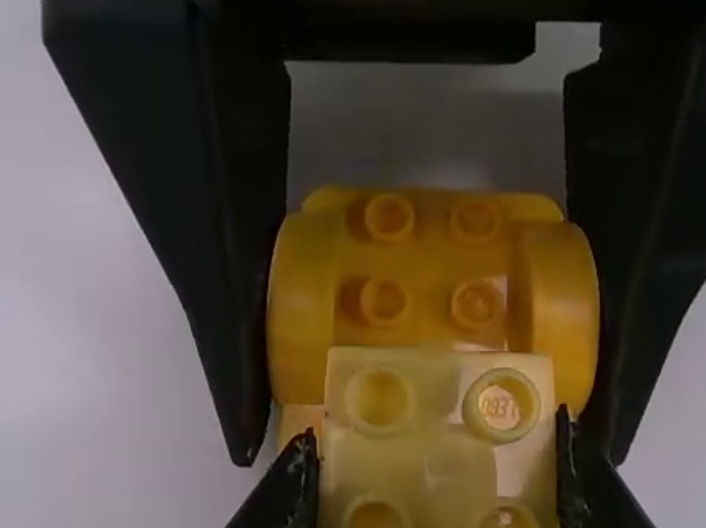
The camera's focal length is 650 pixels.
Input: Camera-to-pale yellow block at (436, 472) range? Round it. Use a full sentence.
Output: Looking through the camera, the pale yellow block at (436, 472) is about 4 inches away.
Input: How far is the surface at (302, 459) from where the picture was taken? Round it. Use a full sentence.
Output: Relative to the camera, the surface at (302, 459) sits at a depth of 3 inches.
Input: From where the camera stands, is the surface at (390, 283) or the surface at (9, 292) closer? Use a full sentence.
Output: Between the surface at (390, 283) and the surface at (9, 292), the lens is nearest to the surface at (390, 283).
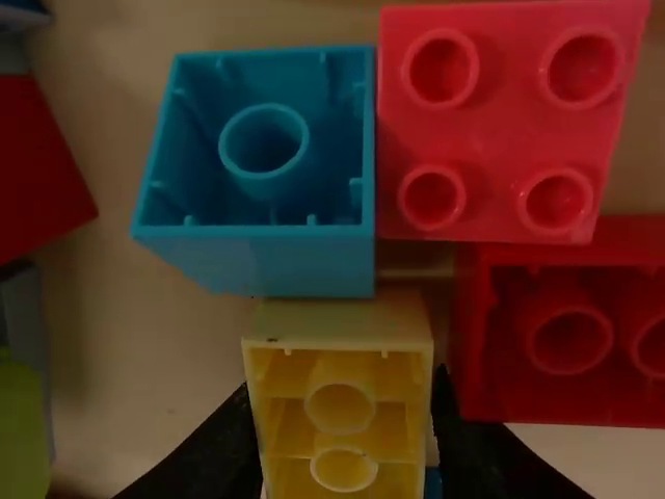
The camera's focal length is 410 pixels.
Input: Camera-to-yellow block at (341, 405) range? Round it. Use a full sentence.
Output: Looking through the camera, the yellow block at (341, 405) is about 3 inches away.
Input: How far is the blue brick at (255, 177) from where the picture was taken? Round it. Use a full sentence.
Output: Relative to the camera, the blue brick at (255, 177) sits at a depth of 2 inches.
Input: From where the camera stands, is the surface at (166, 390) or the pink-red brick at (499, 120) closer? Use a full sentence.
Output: Between the surface at (166, 390) and the pink-red brick at (499, 120), the lens is nearest to the pink-red brick at (499, 120).
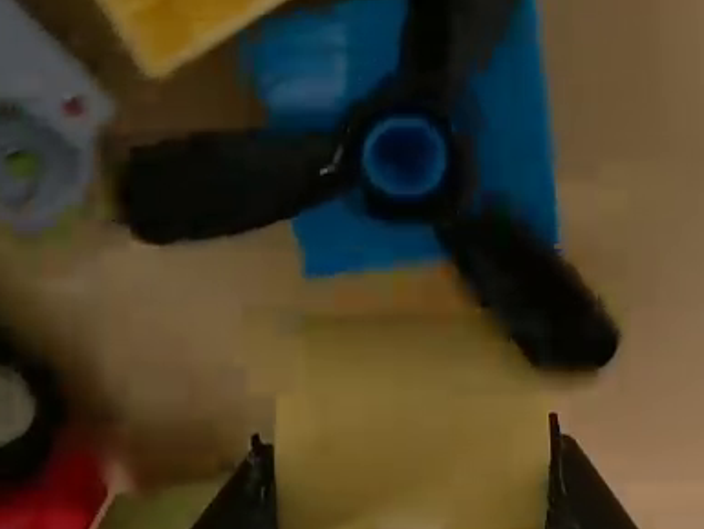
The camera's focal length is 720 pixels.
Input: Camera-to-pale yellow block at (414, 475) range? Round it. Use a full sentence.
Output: Looking through the camera, the pale yellow block at (414, 475) is about 3 inches away.
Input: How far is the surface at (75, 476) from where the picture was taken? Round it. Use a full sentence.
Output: Relative to the camera, the surface at (75, 476) sits at a depth of 5 inches.
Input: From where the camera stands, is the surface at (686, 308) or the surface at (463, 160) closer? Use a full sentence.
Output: Between the surface at (686, 308) and the surface at (463, 160), the lens is nearest to the surface at (463, 160).
